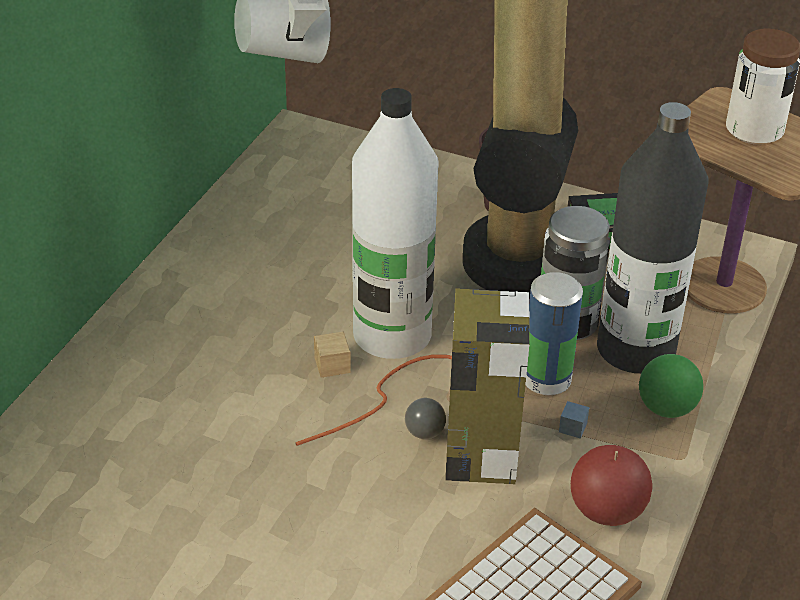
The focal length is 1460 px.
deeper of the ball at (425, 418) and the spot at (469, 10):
The spot at (469, 10)
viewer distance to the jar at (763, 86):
5 feet
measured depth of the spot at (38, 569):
5 feet
